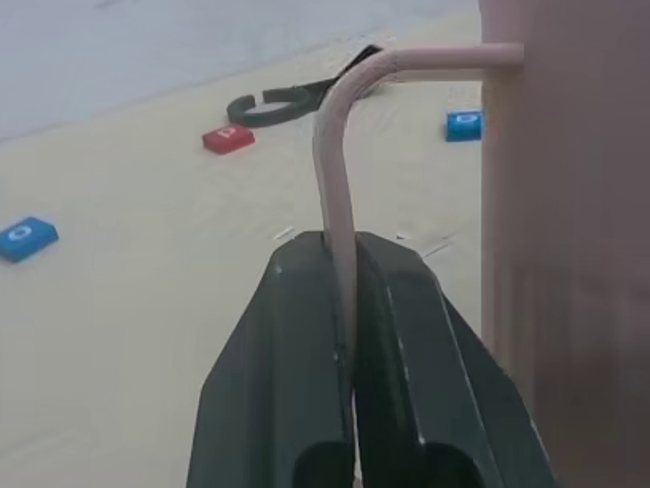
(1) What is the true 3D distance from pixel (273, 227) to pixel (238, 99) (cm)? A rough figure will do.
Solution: Measured point to point, pixel (273, 227) and pixel (238, 99) are 22cm apart.
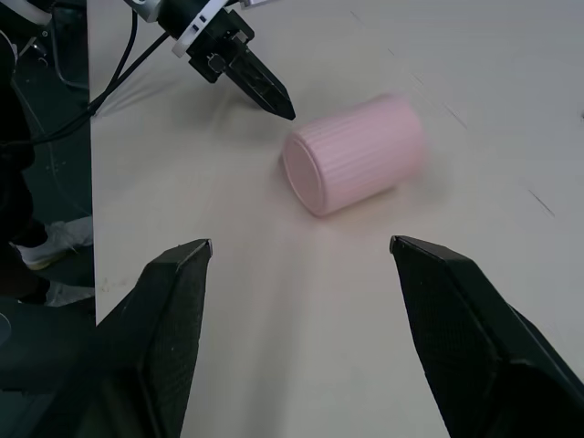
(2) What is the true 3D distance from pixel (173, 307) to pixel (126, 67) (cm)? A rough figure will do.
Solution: Measured point to point, pixel (173, 307) and pixel (126, 67) are 42cm apart.
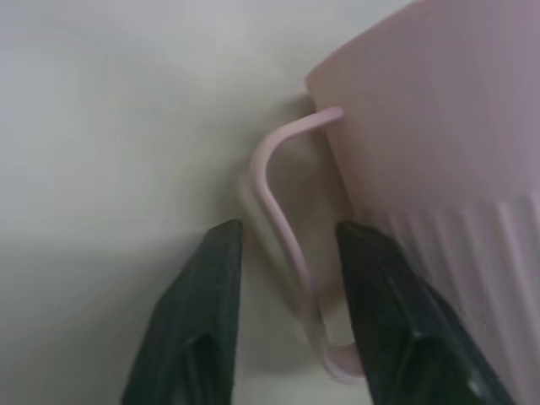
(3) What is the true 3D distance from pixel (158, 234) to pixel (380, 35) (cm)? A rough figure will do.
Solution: Measured point to point, pixel (158, 234) and pixel (380, 35) are 8cm apart.
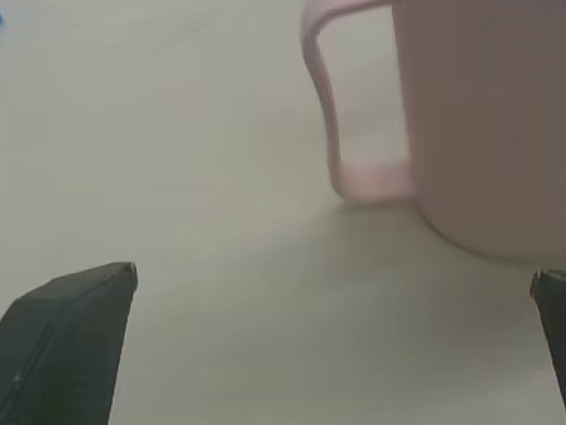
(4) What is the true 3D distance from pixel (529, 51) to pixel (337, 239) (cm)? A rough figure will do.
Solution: Measured point to point, pixel (529, 51) and pixel (337, 239) are 10cm apart.
